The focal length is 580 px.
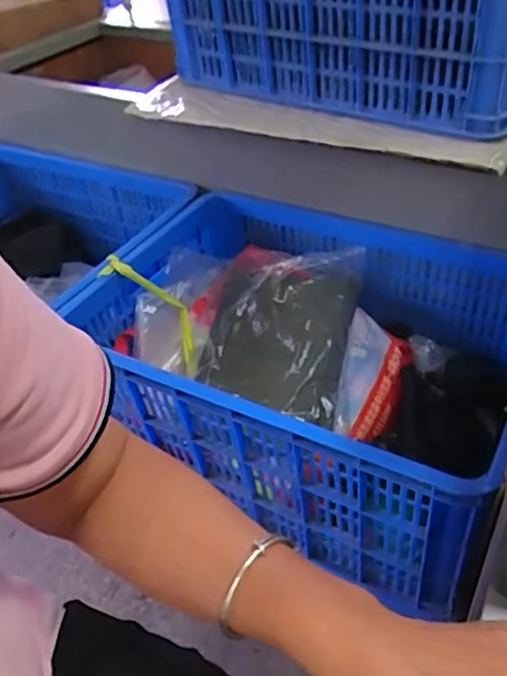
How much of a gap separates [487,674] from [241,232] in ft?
2.810

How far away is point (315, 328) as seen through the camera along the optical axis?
846 millimetres

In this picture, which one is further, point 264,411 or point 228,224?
point 228,224

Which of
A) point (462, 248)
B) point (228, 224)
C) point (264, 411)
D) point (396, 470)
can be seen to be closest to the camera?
point (396, 470)

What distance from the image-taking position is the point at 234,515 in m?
0.365

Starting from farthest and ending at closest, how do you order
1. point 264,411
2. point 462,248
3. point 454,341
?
point 454,341
point 462,248
point 264,411

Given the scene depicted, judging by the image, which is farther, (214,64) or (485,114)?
(214,64)

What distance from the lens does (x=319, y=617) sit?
293 millimetres

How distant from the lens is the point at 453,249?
831 millimetres

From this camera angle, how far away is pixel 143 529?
1.171ft

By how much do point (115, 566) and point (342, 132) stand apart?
64.0 centimetres

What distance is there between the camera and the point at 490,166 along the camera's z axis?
0.697 meters

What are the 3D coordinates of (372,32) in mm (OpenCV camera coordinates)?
(159, -408, 755)

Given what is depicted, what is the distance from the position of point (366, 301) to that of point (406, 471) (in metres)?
0.428

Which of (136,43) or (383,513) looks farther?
(136,43)

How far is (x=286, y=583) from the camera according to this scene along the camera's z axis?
314 mm

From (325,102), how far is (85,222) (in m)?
0.614

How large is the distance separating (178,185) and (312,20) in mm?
372

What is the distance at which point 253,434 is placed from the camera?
2.289 feet

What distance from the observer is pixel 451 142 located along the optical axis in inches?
29.46

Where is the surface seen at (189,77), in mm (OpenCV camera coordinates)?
(-103, -429, 959)

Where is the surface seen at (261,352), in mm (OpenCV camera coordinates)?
(14, 20, 848)

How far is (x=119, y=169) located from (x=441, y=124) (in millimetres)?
601
